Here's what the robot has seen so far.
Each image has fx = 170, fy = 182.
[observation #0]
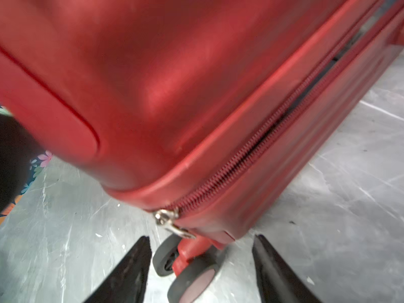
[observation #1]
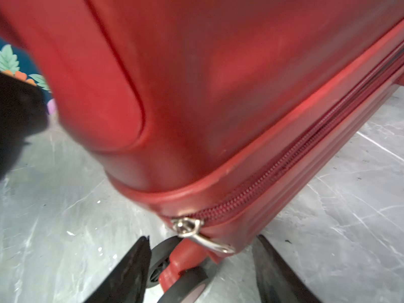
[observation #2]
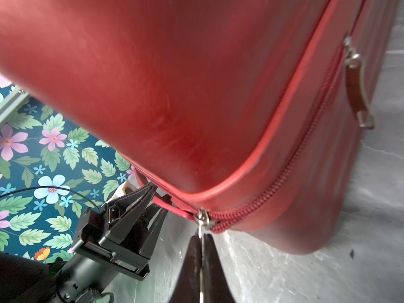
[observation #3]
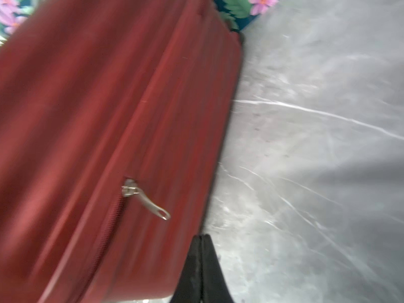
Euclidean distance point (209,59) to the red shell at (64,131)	197mm
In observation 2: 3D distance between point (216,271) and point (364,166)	183mm
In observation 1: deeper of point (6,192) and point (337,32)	point (6,192)
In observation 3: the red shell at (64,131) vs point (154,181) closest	the red shell at (64,131)
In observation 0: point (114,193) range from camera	84mm
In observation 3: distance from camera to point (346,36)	200mm
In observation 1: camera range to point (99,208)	257mm
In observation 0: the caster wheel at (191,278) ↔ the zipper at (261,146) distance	125mm
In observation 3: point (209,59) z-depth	244mm
